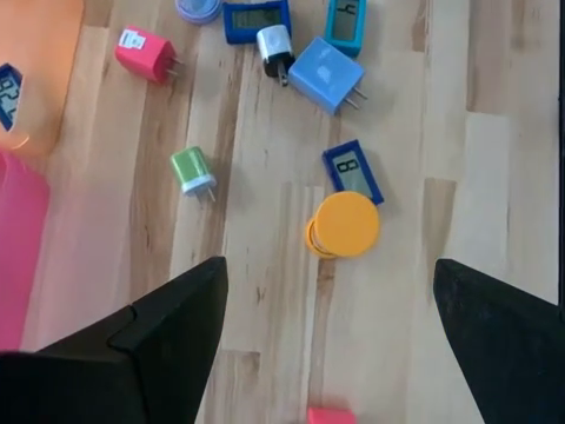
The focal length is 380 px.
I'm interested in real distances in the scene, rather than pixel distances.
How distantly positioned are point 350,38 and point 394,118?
0.285 feet

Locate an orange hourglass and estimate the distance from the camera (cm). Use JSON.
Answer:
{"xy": [341, 224], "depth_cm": 25.2}

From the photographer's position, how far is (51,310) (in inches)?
13.32

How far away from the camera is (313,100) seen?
0.359m

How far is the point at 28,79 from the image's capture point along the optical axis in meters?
0.299

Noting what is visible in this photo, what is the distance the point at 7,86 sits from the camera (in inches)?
13.73

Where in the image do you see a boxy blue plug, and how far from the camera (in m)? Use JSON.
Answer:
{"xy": [324, 74], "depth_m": 0.341}

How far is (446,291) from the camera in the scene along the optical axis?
0.321 ft

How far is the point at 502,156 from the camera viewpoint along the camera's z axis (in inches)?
14.15

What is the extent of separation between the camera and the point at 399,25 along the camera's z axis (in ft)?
1.232

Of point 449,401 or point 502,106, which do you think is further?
point 502,106

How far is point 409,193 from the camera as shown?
0.354 metres

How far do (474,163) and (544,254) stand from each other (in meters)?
0.108

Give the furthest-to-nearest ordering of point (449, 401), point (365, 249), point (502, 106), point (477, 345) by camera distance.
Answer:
point (502, 106) > point (449, 401) > point (365, 249) > point (477, 345)

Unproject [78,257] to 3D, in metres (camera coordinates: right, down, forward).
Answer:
(-0.182, 0.041, 0.345)

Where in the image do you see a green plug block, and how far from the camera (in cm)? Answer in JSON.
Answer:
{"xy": [191, 169], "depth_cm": 32.6}

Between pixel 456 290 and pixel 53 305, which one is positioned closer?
pixel 456 290

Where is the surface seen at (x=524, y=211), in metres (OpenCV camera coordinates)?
(0.231, -0.001, 0.353)

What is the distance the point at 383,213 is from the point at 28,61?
14.27 inches

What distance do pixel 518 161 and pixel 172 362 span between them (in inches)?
15.27

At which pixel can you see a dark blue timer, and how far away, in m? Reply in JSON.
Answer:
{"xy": [351, 173], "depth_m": 0.344}
